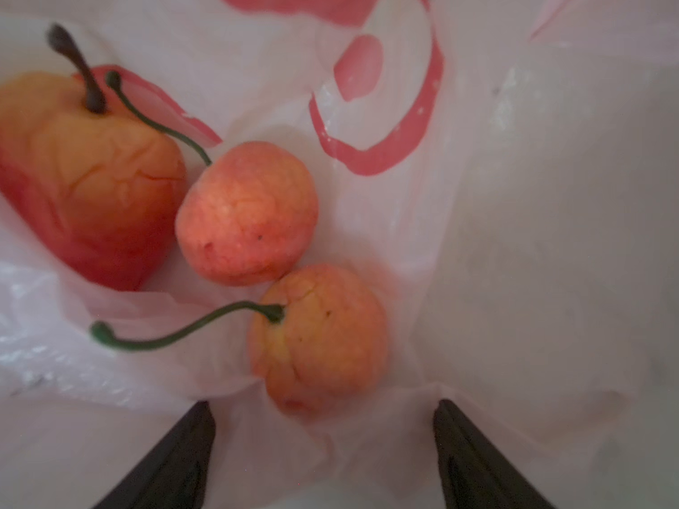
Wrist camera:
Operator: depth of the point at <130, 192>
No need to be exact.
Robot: 0.09 metres
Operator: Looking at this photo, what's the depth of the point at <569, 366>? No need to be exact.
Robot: 0.10 metres
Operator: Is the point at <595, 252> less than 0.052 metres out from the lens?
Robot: No
